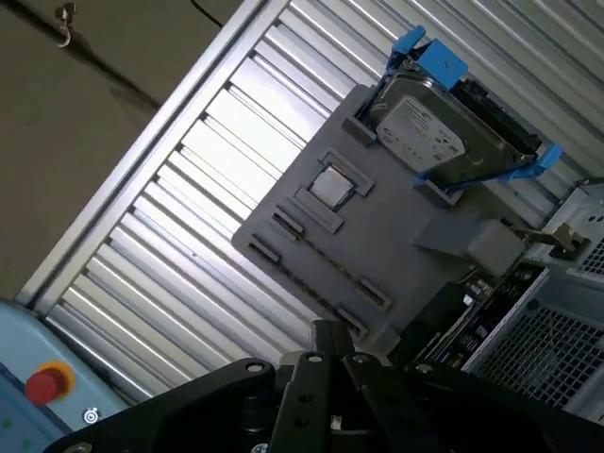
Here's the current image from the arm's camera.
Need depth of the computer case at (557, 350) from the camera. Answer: about 10.4 in
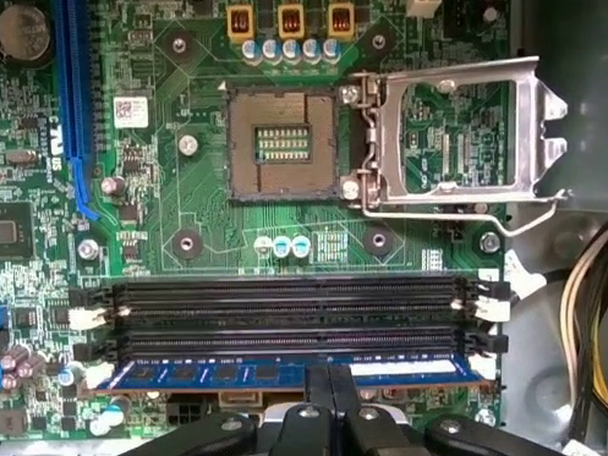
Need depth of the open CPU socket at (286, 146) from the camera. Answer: about 7.3 in
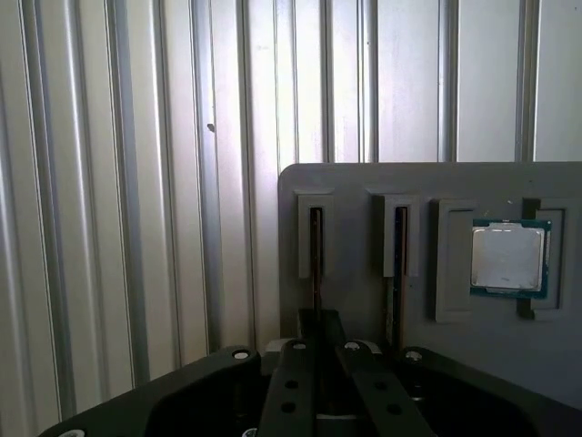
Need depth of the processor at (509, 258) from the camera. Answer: about 6.5 in
